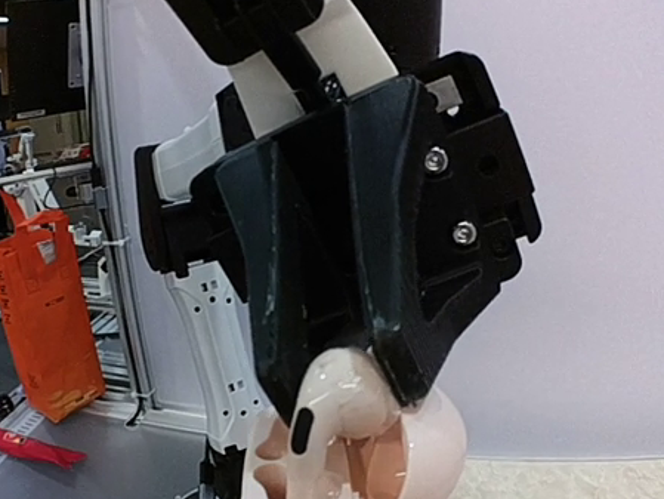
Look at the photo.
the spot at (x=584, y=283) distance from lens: 0.618 m.
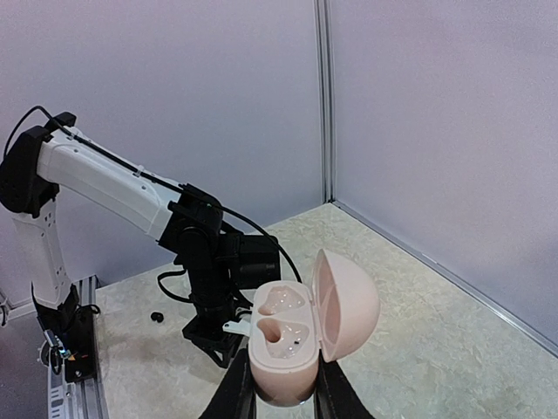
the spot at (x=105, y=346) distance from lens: 0.474 m.
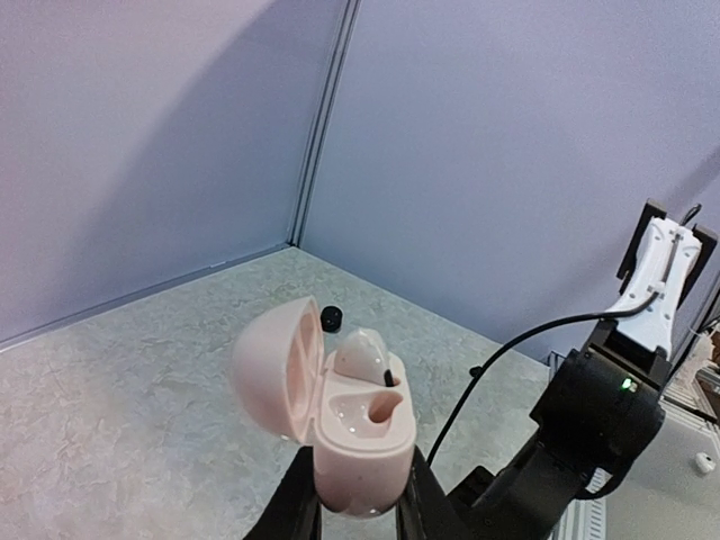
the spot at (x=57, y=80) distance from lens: 0.364 m.
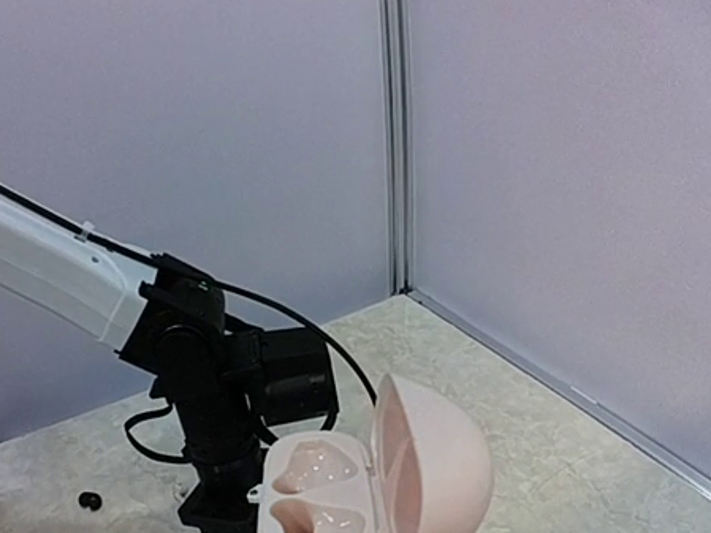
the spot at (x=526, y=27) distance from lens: 0.585 m.
